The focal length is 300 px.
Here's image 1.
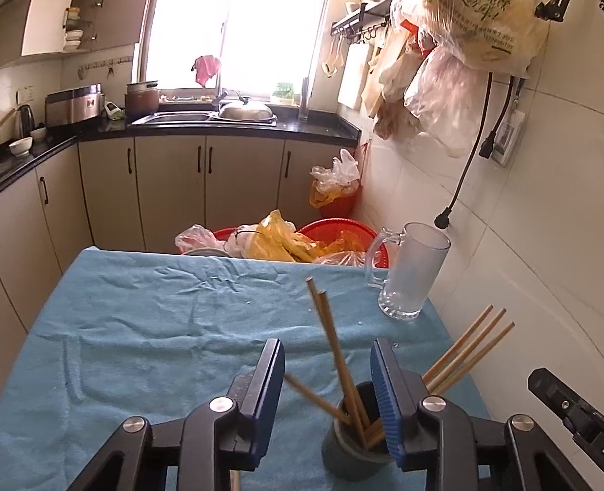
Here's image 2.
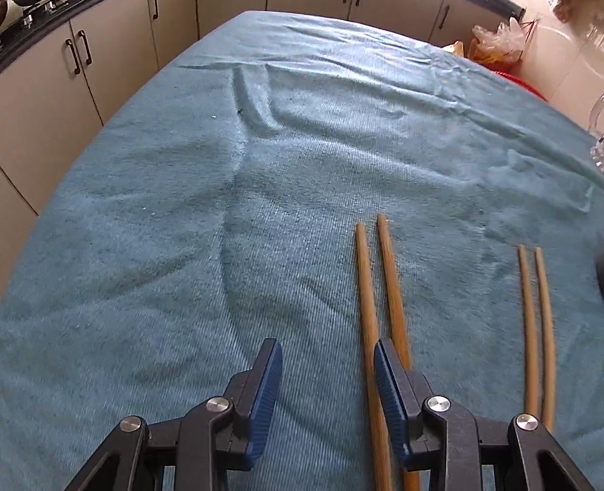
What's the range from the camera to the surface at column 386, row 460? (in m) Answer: approx. 0.102 meters
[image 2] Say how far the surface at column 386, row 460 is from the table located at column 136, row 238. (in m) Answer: approx. 0.169 meters
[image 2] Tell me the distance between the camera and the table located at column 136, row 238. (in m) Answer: approx. 0.150 meters
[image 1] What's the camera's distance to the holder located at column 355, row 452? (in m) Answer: approx. 0.204 meters
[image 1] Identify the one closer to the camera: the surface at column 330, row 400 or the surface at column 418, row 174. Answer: the surface at column 330, row 400
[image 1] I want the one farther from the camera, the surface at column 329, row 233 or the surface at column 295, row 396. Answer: the surface at column 329, row 233
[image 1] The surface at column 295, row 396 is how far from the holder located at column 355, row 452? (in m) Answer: approx. 0.142 meters
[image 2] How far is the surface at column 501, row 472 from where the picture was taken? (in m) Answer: approx. 0.051 meters
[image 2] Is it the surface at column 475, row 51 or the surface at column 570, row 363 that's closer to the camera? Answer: the surface at column 570, row 363
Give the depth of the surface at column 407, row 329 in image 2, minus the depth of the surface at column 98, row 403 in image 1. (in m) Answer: -0.129 meters
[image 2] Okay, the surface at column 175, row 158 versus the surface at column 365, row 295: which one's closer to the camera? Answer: the surface at column 365, row 295
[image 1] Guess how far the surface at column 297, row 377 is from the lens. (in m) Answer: approx. 0.361 meters
